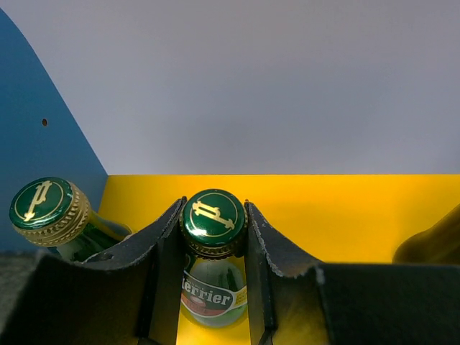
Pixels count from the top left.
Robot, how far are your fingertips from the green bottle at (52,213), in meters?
0.075 meters
